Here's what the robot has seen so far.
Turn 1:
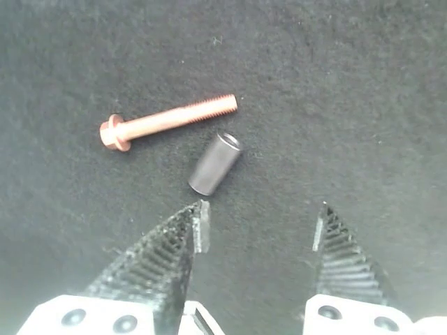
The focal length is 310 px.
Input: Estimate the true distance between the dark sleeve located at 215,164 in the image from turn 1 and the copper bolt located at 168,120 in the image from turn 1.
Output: approx. 3.4 cm
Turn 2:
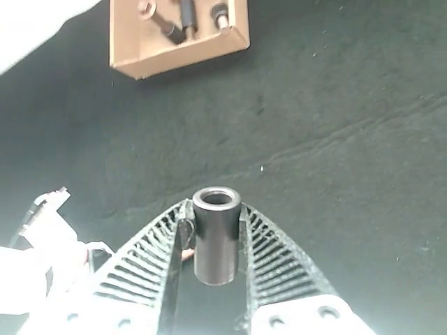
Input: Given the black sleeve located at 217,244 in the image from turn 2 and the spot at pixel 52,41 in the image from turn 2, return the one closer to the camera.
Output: the black sleeve located at 217,244 in the image from turn 2
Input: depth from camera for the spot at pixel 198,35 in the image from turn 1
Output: approx. 16.1 cm
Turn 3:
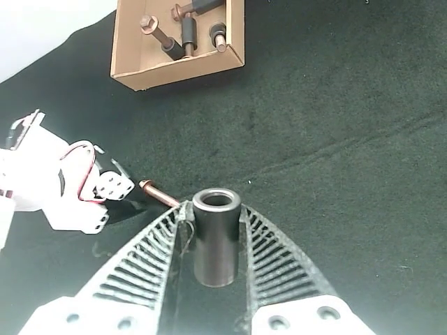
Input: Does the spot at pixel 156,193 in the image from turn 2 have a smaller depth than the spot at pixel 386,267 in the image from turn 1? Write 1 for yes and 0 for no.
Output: 0
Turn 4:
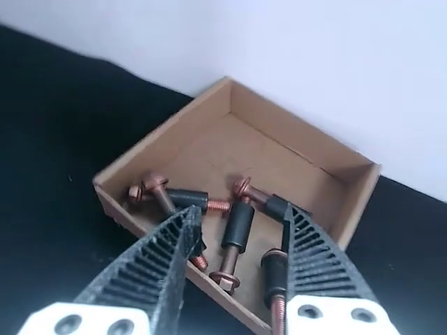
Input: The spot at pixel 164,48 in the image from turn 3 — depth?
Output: approx. 34.9 cm
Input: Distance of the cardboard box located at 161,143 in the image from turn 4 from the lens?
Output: approx. 24.2 cm
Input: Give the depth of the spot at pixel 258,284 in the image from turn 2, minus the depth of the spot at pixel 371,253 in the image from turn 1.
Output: -11.2 cm
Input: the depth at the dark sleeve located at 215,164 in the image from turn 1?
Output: approx. 16.9 cm
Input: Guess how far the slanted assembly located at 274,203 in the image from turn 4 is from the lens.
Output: approx. 24.0 cm
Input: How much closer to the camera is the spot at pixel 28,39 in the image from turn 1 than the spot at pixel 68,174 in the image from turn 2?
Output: 25.6 cm
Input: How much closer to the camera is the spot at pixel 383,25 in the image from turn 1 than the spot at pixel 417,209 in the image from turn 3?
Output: 9.1 cm
